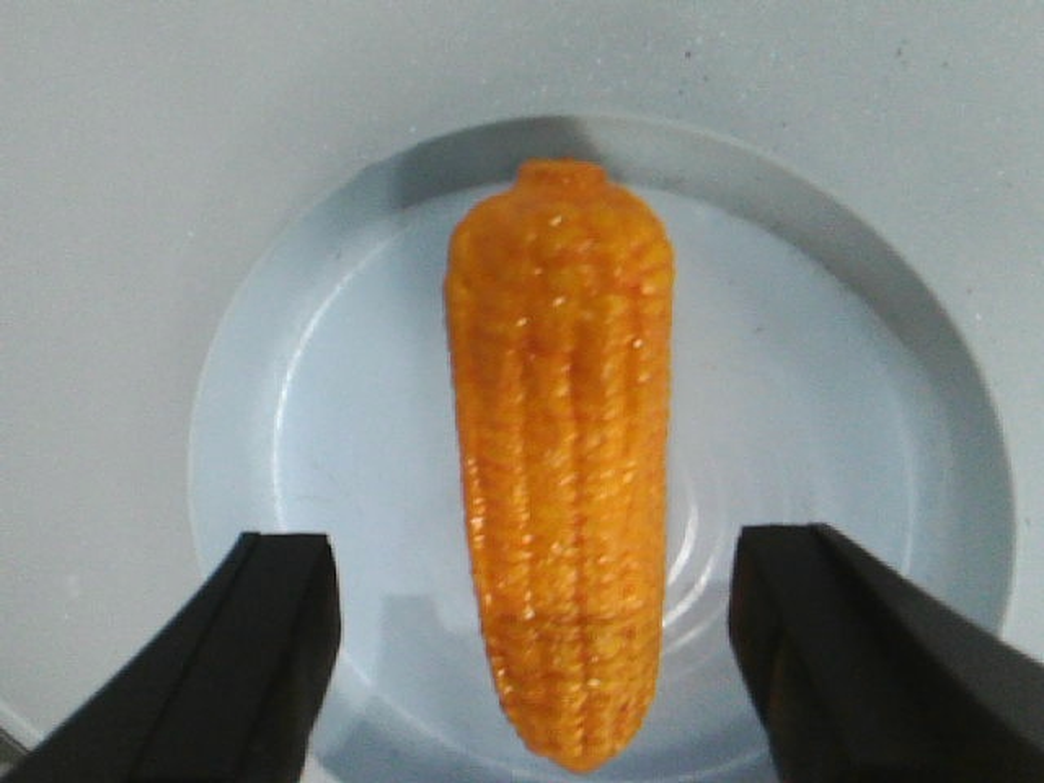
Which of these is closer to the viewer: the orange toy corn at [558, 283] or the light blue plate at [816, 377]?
Measured from the camera, the closer of the orange toy corn at [558, 283] and the light blue plate at [816, 377] is the orange toy corn.
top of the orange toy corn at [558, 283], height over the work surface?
Measured up from the work surface, the highest point of the orange toy corn at [558, 283] is at 4.9 centimetres.
